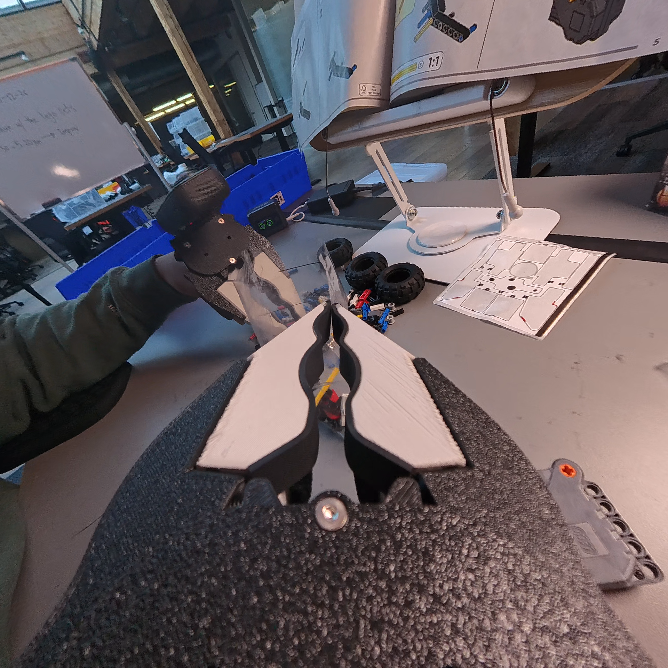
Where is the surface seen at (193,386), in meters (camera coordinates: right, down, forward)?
(-0.173, 0.064, 0.345)

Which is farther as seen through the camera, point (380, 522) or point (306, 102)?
point (306, 102)

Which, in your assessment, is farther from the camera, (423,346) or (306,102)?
(306,102)

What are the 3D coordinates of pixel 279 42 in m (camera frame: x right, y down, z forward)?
(-0.878, -4.703, 4.518)

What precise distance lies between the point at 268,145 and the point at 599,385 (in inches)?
235.61

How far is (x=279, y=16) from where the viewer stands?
4322 mm

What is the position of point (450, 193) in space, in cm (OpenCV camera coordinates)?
(19.7, -23.8, 47.5)

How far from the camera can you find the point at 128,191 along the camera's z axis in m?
2.587

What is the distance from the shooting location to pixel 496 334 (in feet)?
0.811

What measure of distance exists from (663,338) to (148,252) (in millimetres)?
677

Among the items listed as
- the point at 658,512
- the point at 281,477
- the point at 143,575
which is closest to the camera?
the point at 143,575

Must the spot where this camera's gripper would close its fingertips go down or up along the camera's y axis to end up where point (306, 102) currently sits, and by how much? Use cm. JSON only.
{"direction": "up", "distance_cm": 25.9}

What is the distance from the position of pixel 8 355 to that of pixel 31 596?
0.822ft

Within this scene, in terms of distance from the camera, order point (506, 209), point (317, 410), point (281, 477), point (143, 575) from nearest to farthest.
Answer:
point (143, 575) → point (281, 477) → point (317, 410) → point (506, 209)

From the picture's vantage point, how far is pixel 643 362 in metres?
0.191

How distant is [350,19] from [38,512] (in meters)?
0.554

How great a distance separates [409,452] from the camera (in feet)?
0.219

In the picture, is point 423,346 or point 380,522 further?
point 423,346

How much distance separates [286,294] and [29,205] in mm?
2562

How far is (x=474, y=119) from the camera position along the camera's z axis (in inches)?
8.90

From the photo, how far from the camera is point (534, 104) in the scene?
19.7 cm

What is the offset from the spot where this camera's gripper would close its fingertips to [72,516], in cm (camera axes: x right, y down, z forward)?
(-24.7, 18.7, 11.2)

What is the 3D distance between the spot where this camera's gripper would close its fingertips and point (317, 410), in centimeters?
10.6

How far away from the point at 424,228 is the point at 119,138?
260.4 cm

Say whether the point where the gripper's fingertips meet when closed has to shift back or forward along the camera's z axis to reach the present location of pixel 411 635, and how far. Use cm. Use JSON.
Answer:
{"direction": "back", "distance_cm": 11.4}

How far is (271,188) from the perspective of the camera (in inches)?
27.81

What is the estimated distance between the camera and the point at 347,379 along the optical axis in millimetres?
107
